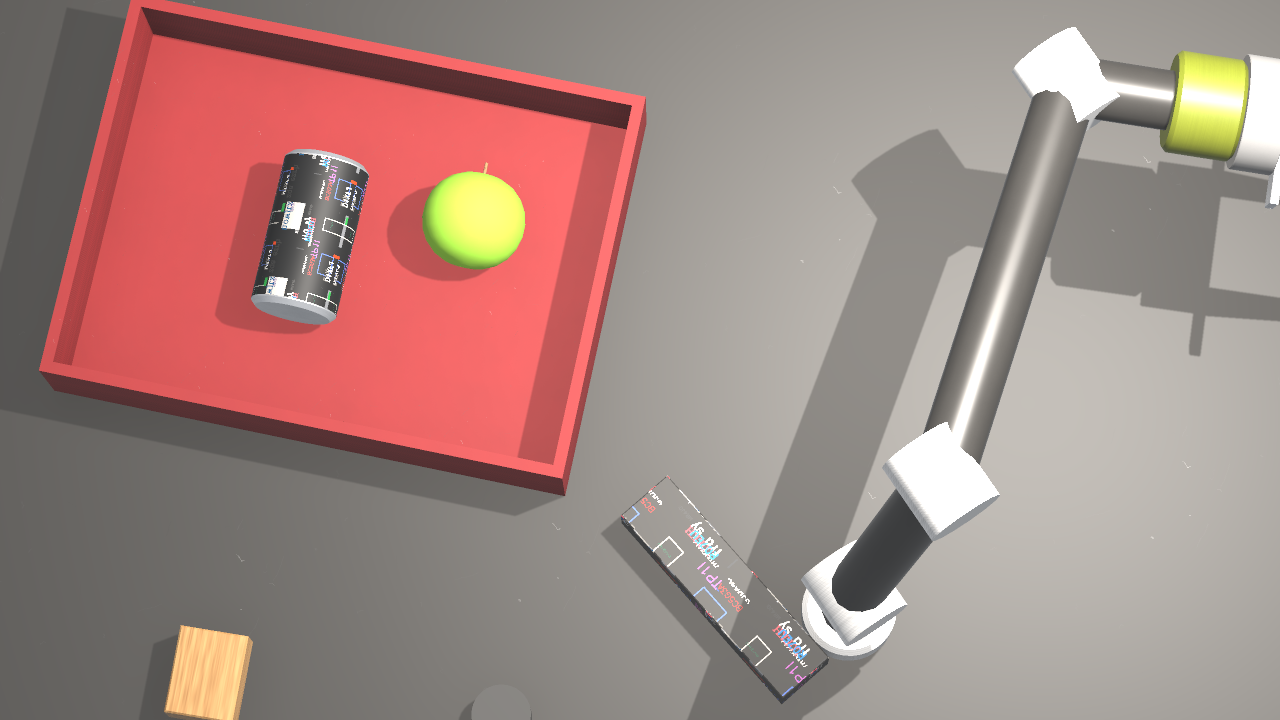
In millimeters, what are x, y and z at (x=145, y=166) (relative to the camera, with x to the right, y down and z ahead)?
(-383, -150, 3022)

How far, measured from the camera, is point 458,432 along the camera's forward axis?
9.761ft

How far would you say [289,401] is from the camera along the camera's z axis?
2.98 meters

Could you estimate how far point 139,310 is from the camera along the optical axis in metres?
3.00

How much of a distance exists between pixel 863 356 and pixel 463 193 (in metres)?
0.33

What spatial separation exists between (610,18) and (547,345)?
0.27 meters

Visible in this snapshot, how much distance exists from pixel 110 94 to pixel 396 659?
18.89 inches

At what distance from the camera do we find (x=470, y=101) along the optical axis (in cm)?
303.0

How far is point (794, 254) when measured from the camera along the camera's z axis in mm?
3005

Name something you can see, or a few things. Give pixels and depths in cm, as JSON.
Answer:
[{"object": "block", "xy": [208, 675], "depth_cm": 290.8}]

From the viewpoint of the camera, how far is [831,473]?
2969 millimetres

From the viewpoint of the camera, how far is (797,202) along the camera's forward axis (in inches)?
118.64

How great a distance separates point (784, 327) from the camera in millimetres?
2993

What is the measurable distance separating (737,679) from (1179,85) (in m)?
0.60

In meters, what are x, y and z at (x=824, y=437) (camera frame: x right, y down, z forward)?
(0.141, 0.059, 2.975)
